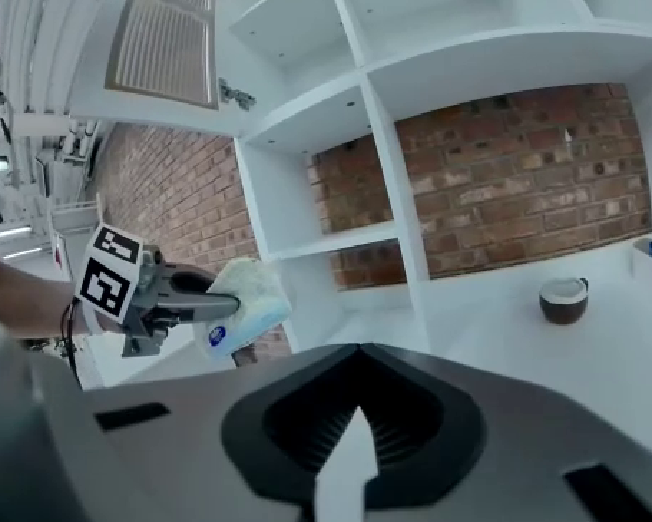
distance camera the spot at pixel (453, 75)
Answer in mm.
263 millimetres
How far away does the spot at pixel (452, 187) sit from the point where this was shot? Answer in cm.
50.1 centimetres
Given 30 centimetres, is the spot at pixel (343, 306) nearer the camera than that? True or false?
False
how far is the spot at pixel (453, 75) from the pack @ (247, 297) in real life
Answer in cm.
49.9 centimetres
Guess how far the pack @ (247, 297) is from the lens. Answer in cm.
27.6 centimetres
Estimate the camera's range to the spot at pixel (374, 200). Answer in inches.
24.1 inches
